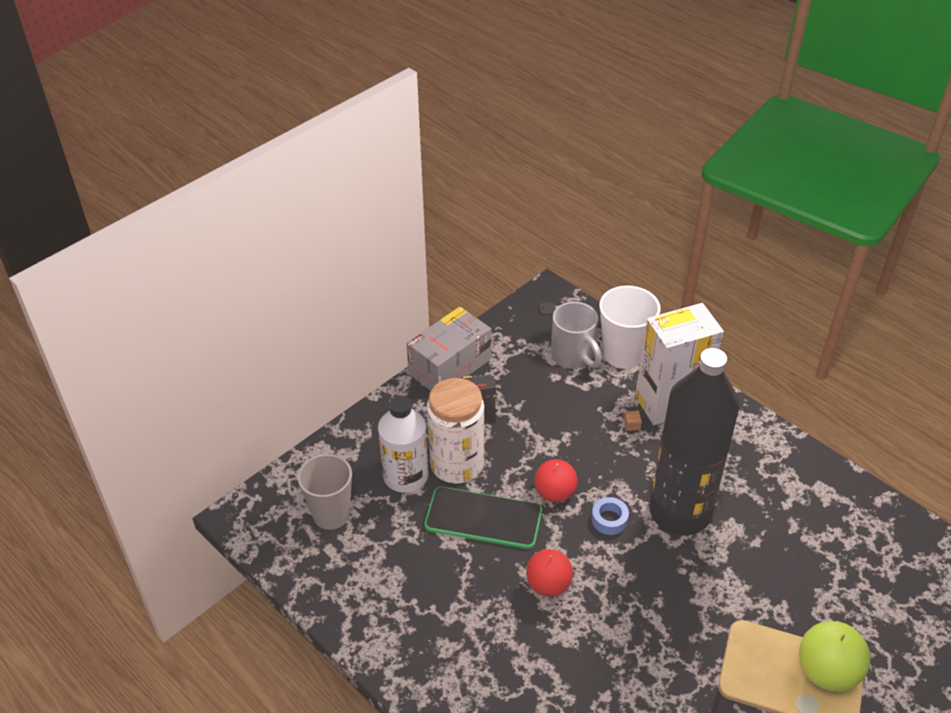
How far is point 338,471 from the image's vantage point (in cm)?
153.9

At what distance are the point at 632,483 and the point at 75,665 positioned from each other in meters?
1.276

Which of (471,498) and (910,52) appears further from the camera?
(910,52)

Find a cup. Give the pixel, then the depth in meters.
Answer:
[325,482], 1.555 meters

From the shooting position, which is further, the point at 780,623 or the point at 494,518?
the point at 494,518

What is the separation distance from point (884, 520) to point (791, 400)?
46.20 inches

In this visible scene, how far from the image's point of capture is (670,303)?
2944mm

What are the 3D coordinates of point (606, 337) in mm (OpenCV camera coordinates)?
(203, -30, 1722)

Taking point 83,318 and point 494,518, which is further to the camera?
point 83,318

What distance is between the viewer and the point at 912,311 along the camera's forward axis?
114.85 inches

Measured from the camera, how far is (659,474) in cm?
149.1

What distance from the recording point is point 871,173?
101.42 inches

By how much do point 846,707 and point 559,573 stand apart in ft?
1.436

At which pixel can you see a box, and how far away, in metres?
[449, 348], 1.691 metres

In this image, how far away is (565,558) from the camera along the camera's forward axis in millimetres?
1457

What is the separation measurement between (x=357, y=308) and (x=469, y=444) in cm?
68.0

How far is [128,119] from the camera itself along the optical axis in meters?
3.541

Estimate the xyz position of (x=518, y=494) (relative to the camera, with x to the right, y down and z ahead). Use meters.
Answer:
(0.062, 0.197, 1.589)

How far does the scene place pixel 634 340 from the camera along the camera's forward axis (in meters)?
1.699
